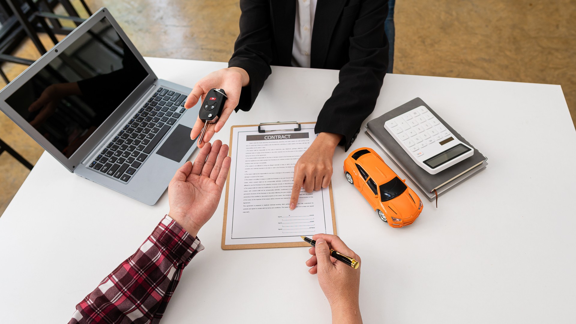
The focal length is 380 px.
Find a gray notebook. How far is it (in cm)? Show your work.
Position in the image: (411, 166)
Endpoints: (370, 121), (463, 180)
Size in the image = √((463 − 370)² + (180 − 121)²) = 110 px
Actual size ≈ 24.3 cm
Distance from the camera = focal length × actual size ÷ size in the image = 380 × 24.3 ÷ 110 = 83.9 cm
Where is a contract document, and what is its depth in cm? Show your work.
Position in the image: (271, 191)
Endpoints: (266, 127), (277, 247)
Size in the image = √((277 − 266)² + (247 − 127)²) = 121 px
Actual size ≈ 26.5 cm
Distance from the camera = focal length × actual size ÷ size in the image = 380 × 26.5 ÷ 121 = 83.2 cm
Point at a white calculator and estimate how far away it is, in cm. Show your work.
Position in the image: (427, 140)
Endpoints: (392, 118), (459, 161)
Size in the image = √((459 − 392)² + (161 − 118)²) = 80 px
Actual size ≈ 17.8 cm
Distance from the camera = focal length × actual size ÷ size in the image = 380 × 17.8 ÷ 80 = 84.5 cm
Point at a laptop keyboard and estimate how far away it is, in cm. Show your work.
Position in the image: (140, 135)
Endpoints: (106, 174), (180, 93)
Size in the image = √((180 − 106)² + (174 − 93)²) = 110 px
Actual size ≈ 26.6 cm
Distance from the camera = focal length × actual size ÷ size in the image = 380 × 26.6 ÷ 110 = 91.9 cm
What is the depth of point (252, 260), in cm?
76.1
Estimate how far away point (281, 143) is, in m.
0.92
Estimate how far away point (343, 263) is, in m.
0.70
